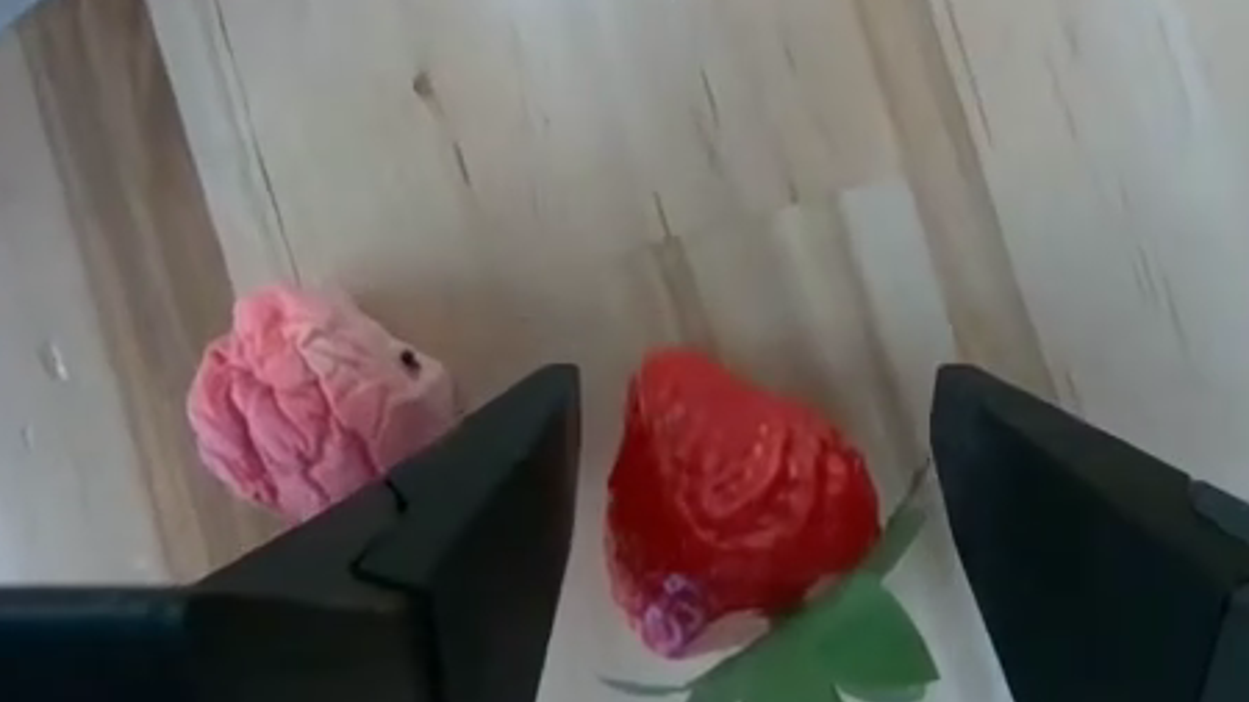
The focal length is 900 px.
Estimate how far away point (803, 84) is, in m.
0.117
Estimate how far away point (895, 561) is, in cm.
11.7
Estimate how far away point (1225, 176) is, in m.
0.121
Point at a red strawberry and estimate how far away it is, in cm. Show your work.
Position in the image: (745, 495)
Endpoints: (669, 350), (773, 613)
Span in the image = sqrt((773 - 669)**2 + (613 - 350)**2) = 283 px
Physical span ~ 3.1 cm
Distance = focal length * physical span / span in the image = 900 * 3.1 / 283 = 9.9 cm
